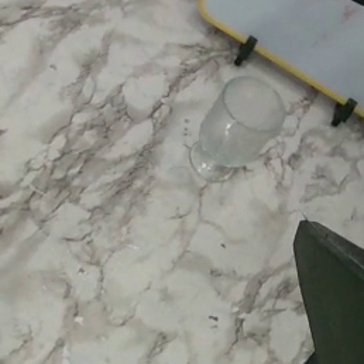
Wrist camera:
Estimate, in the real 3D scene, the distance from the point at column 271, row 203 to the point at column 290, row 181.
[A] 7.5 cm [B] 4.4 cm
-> [B] 4.4 cm
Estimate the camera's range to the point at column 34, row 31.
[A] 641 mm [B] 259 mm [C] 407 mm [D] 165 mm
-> [A] 641 mm
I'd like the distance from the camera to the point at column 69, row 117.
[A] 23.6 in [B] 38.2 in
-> [A] 23.6 in
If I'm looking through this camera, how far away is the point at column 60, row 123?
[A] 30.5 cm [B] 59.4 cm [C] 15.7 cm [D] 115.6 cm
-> [B] 59.4 cm
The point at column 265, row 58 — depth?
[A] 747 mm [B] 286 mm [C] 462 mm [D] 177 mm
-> [A] 747 mm
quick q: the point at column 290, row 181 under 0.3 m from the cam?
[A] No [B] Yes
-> [A] No
